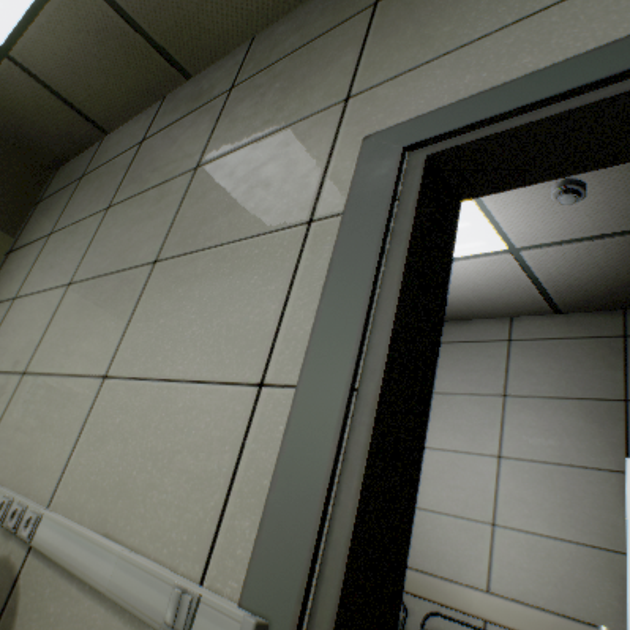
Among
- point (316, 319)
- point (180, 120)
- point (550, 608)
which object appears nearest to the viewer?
point (316, 319)

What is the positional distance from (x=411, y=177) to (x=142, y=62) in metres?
2.25

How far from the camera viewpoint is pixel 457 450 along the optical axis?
430 centimetres

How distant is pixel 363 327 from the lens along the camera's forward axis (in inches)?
43.5

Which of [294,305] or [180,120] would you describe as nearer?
[294,305]

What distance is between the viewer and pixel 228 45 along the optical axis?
254cm

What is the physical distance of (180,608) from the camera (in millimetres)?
998

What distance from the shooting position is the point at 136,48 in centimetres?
268

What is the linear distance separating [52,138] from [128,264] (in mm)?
2262

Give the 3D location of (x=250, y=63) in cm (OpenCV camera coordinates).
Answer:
(-32, -120, 232)

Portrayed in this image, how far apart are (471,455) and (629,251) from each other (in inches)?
74.2

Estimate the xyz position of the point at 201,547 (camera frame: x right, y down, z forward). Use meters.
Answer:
(-0.26, 0.51, 1.12)

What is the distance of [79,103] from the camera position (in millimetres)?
3208

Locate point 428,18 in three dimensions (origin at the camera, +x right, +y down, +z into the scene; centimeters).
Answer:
(34, -92, 154)

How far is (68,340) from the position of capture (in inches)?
84.1

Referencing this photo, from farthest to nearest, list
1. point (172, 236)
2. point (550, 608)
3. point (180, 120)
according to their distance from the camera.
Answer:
point (550, 608)
point (180, 120)
point (172, 236)

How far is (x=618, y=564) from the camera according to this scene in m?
3.39

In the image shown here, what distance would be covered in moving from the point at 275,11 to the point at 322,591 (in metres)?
2.39

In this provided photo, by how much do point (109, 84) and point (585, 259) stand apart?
3.31 m

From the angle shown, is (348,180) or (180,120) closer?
(348,180)

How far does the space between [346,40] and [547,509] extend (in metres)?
3.36

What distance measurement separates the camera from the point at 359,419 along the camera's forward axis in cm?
103

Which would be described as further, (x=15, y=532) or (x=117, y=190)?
(x=117, y=190)
